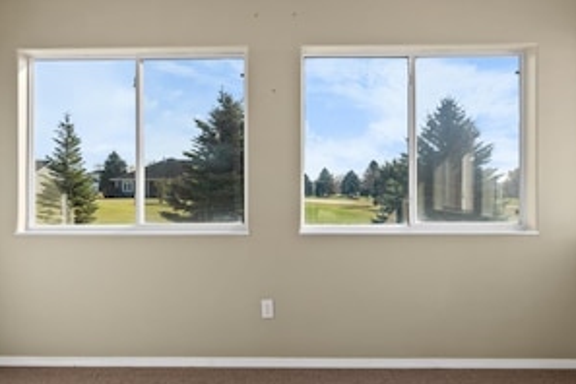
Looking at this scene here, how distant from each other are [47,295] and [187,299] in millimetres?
949

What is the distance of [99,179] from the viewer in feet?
12.6

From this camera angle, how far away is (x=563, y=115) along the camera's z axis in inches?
147

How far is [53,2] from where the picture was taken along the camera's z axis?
3677 millimetres

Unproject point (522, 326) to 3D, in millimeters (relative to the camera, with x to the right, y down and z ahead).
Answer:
(1529, 884, 3731)

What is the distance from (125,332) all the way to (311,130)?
1.85m

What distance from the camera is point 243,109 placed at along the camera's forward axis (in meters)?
3.79

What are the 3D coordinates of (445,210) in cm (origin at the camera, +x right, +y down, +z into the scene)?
(107, 13, 387)

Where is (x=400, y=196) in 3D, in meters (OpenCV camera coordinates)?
(0.76, 0.03, 3.85)

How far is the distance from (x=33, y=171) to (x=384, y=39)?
2.57 metres

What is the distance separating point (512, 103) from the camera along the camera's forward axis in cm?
388

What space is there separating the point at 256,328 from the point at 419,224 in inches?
51.5

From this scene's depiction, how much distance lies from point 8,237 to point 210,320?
1.48 m

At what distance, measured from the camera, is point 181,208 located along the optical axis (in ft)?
12.6

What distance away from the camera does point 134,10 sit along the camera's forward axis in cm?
368

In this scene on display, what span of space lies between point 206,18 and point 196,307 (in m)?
1.93

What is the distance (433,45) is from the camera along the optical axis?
3.74 m

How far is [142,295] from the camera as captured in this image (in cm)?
368
